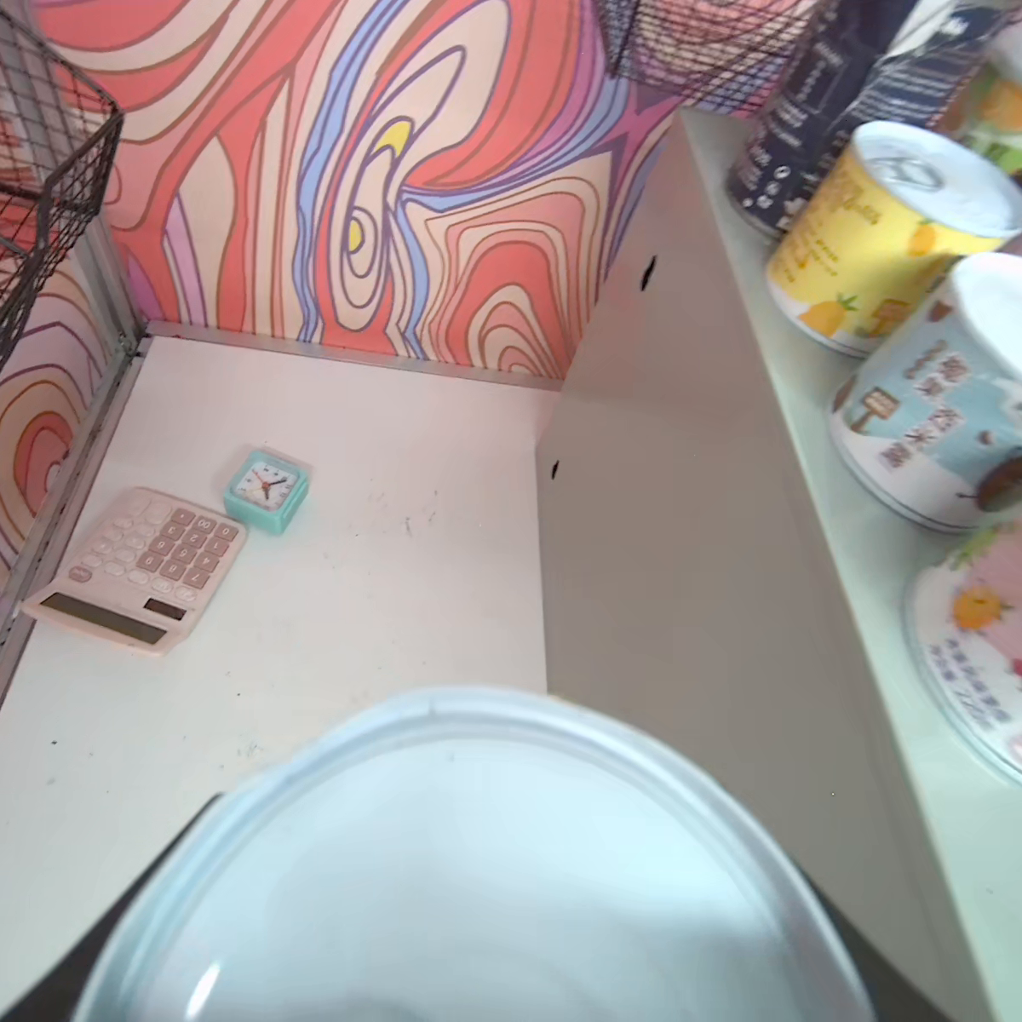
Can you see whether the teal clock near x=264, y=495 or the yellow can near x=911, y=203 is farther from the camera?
teal clock
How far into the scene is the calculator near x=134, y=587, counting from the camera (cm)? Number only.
48.6
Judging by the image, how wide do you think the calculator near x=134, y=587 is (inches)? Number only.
4.9
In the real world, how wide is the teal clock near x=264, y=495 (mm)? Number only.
69
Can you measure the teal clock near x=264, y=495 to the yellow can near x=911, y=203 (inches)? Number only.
19.7
